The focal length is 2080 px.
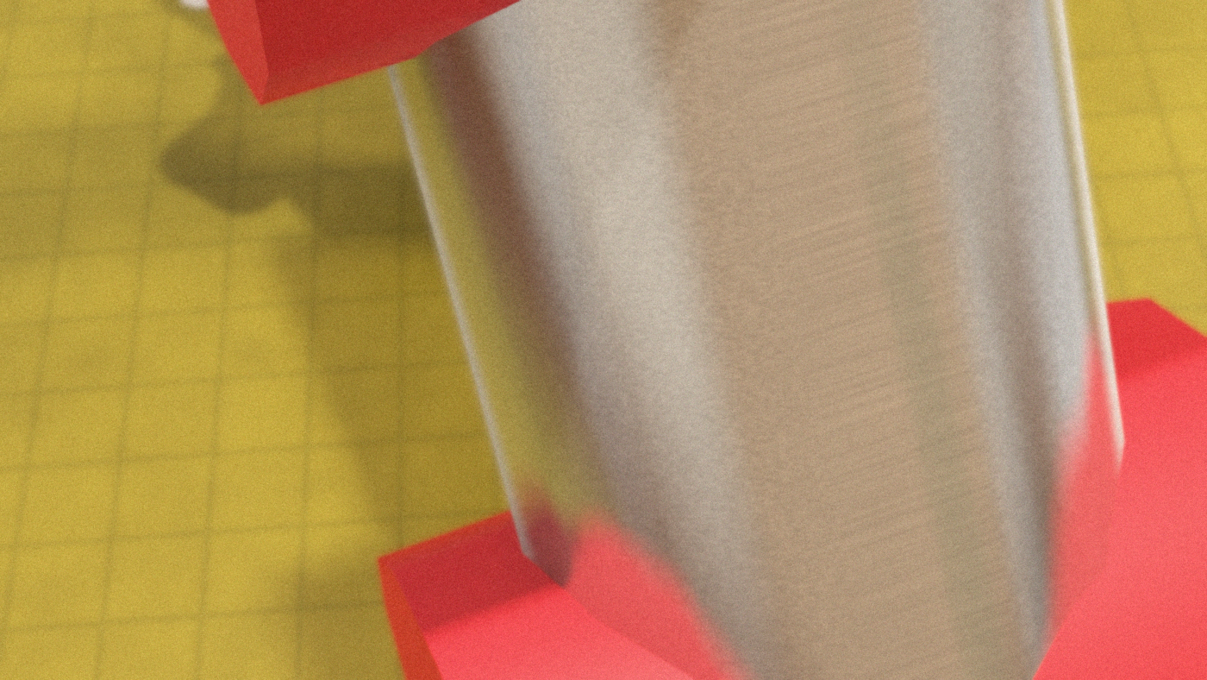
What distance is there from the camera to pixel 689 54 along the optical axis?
0.219 meters

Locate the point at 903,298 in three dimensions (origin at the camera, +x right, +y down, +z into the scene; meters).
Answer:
(0.034, -0.005, 0.233)

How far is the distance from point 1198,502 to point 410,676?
122 mm

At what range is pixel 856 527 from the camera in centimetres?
24.2

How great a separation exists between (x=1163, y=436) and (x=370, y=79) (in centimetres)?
40.4

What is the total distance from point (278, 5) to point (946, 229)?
78 millimetres

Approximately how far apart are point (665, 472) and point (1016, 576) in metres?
0.046

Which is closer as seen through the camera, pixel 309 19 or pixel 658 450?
pixel 309 19

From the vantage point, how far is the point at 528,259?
0.239 metres

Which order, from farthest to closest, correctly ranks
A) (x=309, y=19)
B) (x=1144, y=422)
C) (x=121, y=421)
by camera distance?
(x=121, y=421) → (x=1144, y=422) → (x=309, y=19)

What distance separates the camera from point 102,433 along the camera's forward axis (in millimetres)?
561

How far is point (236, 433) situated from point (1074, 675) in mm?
340

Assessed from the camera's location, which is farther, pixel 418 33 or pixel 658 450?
pixel 658 450

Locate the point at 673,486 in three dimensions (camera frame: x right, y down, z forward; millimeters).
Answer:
(8, 17, 243)

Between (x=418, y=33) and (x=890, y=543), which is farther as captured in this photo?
(x=890, y=543)

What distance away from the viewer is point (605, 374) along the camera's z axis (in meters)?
0.241

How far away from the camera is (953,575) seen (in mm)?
248

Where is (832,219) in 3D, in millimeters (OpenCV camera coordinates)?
(25, -13, 227)

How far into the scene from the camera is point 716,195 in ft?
0.740

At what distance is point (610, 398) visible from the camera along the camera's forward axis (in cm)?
24.2

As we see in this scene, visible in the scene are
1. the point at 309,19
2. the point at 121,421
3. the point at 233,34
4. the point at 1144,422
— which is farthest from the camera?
the point at 121,421

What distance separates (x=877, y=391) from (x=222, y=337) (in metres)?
0.370

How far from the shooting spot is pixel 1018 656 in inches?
10.02
